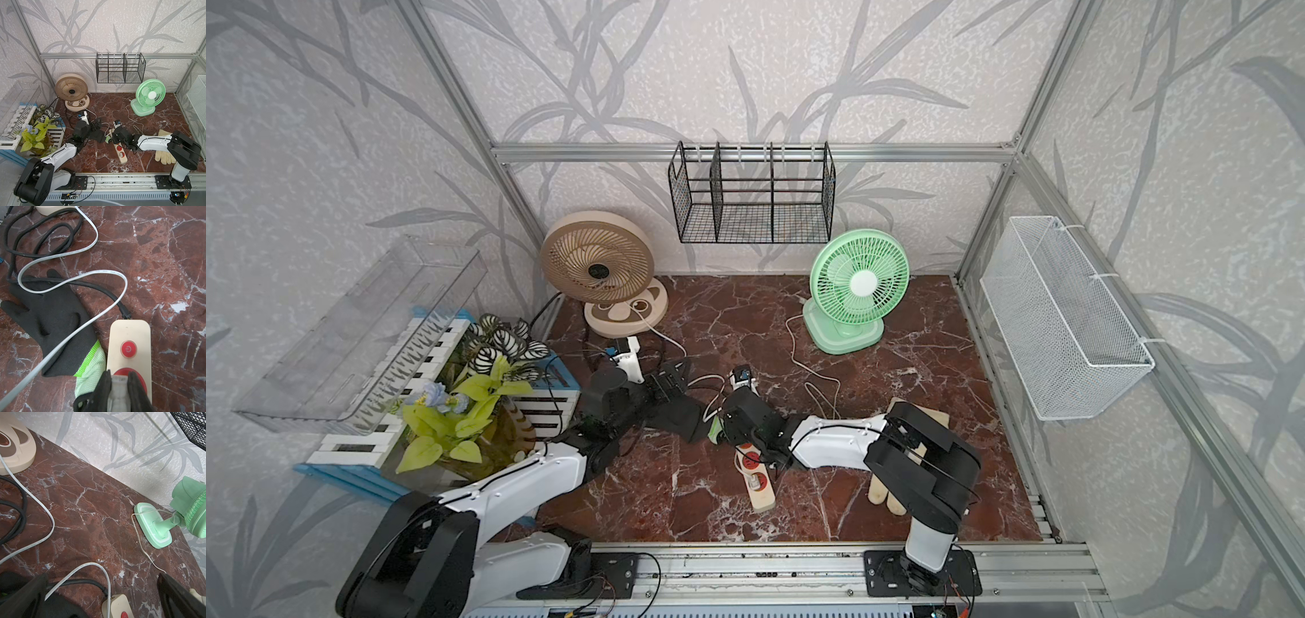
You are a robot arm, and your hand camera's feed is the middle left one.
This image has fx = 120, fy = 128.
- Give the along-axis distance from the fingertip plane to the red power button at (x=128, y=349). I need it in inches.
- Looks like 1.2 in.
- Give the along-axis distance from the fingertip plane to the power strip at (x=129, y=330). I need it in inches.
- Looks like 1.7 in.
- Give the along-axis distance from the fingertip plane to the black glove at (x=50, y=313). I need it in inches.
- Looks like 3.9 in.
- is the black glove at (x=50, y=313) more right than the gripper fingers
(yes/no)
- No.
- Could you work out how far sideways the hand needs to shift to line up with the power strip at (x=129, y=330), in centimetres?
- It's 1.2 cm right.
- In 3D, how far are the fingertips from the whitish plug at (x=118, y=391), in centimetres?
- The fingertips are 1.9 cm from the whitish plug at (x=118, y=391).
